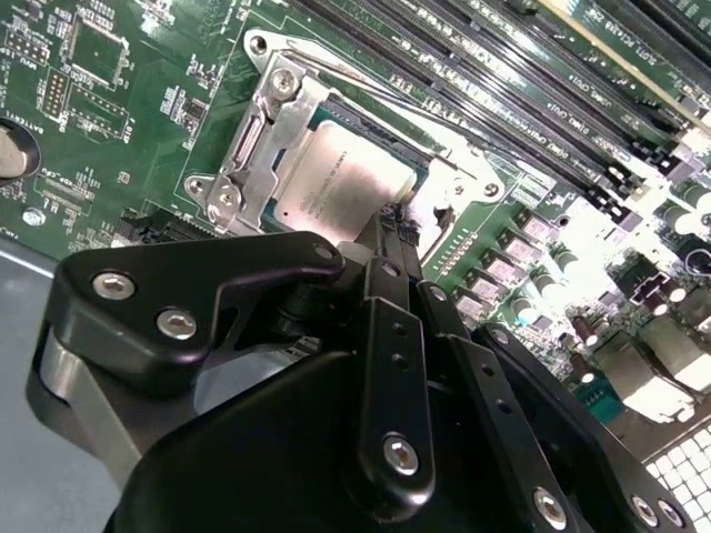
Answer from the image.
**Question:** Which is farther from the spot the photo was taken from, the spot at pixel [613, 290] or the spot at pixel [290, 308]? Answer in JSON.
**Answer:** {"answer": "spot at pixel [613, 290]"}

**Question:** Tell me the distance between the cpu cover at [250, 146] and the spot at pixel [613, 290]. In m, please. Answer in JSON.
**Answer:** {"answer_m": 0.156}

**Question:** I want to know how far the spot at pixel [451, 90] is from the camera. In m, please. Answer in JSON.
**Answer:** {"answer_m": 0.143}

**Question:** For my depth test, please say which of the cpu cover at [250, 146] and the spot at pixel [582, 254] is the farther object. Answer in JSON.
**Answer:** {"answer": "spot at pixel [582, 254]"}

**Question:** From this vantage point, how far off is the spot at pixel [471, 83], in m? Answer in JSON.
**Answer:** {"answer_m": 0.142}

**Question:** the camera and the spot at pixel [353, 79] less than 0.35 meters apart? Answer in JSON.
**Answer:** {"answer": true}

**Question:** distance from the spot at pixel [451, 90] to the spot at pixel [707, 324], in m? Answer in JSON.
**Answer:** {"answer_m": 0.137}

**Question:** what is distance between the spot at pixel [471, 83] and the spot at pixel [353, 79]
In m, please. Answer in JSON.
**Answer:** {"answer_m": 0.038}

